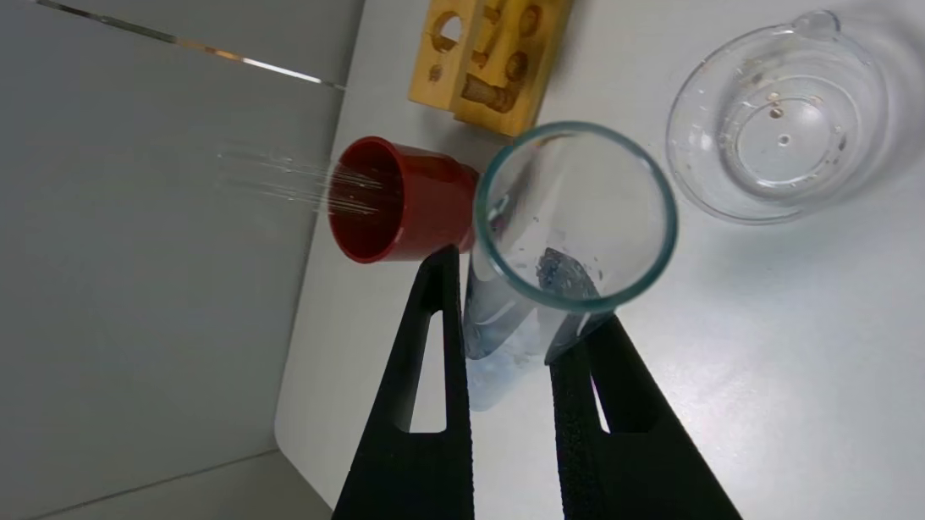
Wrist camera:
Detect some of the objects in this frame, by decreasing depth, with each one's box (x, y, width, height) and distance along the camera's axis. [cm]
- red plastic cup: [328, 136, 151, 127]; 40.4 cm
- clear glass bowl: [667, 11, 221, 213]; 27.6 cm

